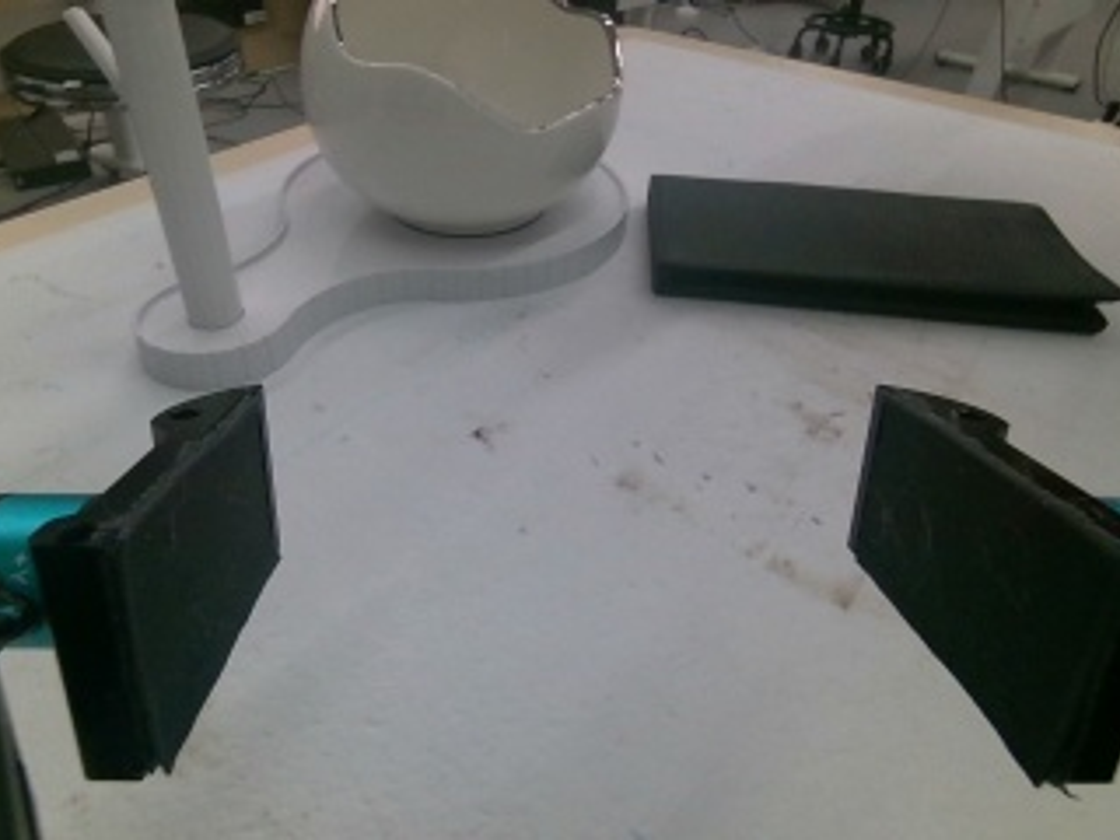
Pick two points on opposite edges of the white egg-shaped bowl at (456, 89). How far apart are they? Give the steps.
Real size ≈ 12.2 cm
Edge pixels: (309, 117), (614, 117)
Apparent size = 614 - 309 = 305 px
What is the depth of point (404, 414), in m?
0.263
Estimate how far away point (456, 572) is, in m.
0.212
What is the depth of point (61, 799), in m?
0.162
